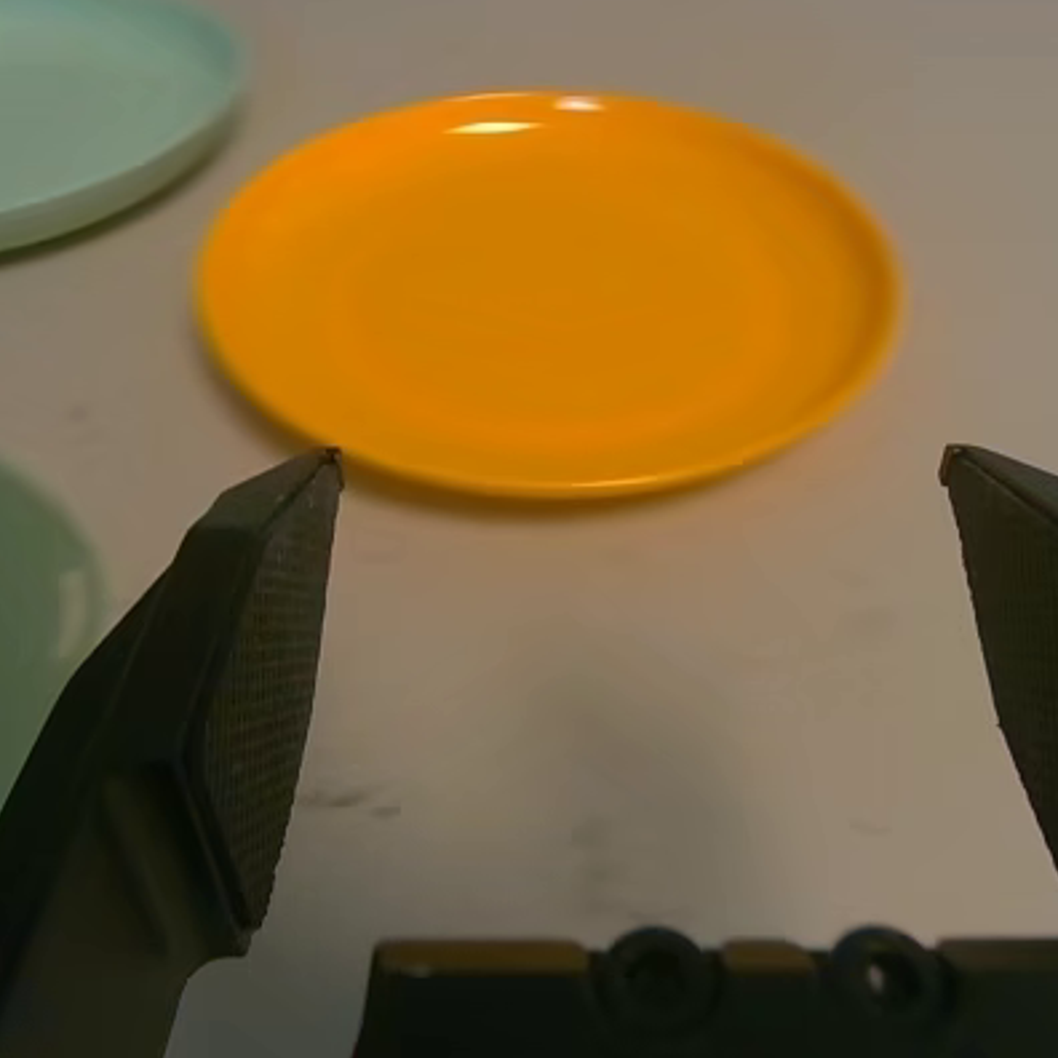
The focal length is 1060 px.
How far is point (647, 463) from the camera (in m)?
0.254
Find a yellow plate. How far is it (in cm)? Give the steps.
Pixel: (527, 295)
Edge pixels: (201, 295), (899, 295)
Size in the image = 899 - 201 = 698 px
Physical size ≈ 18.9 cm
Distance from the camera = focal length * physical size / size in the image = 1060 * 18.9 / 698 = 28.7 cm
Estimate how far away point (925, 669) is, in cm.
22.0
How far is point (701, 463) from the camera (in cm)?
25.0
